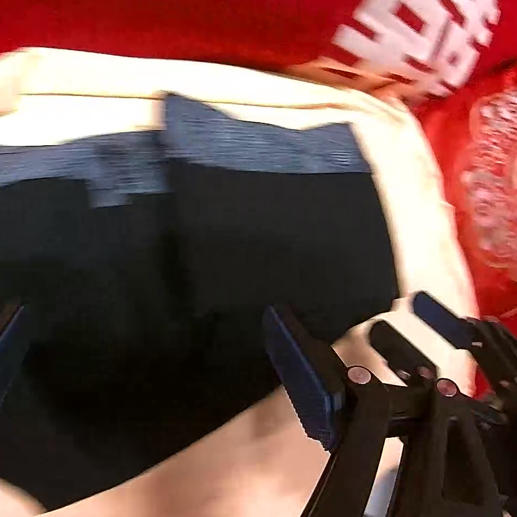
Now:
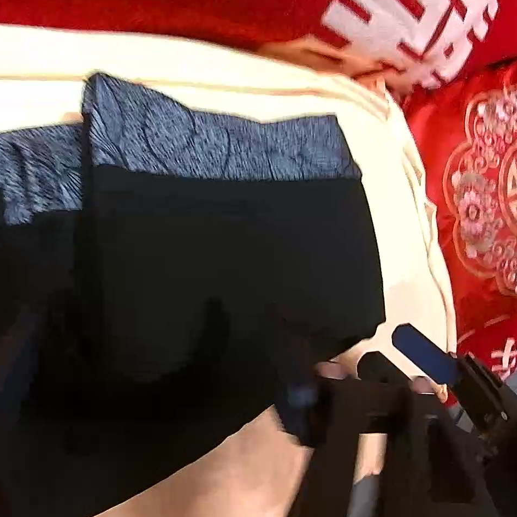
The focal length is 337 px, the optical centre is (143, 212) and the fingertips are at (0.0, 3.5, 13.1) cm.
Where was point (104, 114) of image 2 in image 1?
[178, 121]
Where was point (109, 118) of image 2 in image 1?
[182, 124]
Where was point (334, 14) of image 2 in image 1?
[345, 35]
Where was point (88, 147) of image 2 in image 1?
[161, 147]
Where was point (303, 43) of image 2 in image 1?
[320, 63]
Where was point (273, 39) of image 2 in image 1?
[296, 61]
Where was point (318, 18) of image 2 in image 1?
[331, 40]
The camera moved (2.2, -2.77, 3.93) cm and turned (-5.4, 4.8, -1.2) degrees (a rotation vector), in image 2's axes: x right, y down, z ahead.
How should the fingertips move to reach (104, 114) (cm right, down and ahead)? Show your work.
Same point in image 1: (178, 121)
Lens distortion: small
Corrected for the turn = (178, 121) rotated by (5.4, -4.8, 1.2) degrees = (153, 87)
Parallax in x = 153 - 104 = 49 px
Pixels from centre = 153 - 143 = 10 px
Depth = (focal length × move right - pixels from centre × move ahead) / parallax = (337 × 2.2 - 10 × 3.93) / 49 = (741.4 - 39.3) / 49 = 702.1 / 49 = 14.3 cm
Right of the camera = (x - centre x) × depth / focal length = (104 - 143) × 14.3 / 337 = -1.7 cm
Down from the camera = (y - centre y) × depth / focal length = (114 - 212) × 14.3 / 337 = -4.2 cm
From the fingertips = (right, down, depth) - fingertips = (-1.7, -4.2, 14.3) - (0.0, 3.5, 13.1) = (-1.7, -7.7, 1.2) cm
Is that point where the fingertips would close? no
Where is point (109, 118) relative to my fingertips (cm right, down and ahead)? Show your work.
Same point in image 1: (182, 124)
Lens distortion: too large to triangulate
Depth ≈ 15.0 cm
Right of the camera = (x - centre x) × depth / focal length = (109 - 143) × 15.0 / 337 = -1.5 cm
Down from the camera = (y - centre y) × depth / focal length = (118 - 212) × 15.0 / 337 = -4.2 cm
From the fingertips = (right, down, depth) - fingertips = (-1.5, -4.2, 15.0) - (0.0, 3.5, 13.1) = (-1.5, -7.7, 1.9) cm
Is that point where the fingertips would close? no
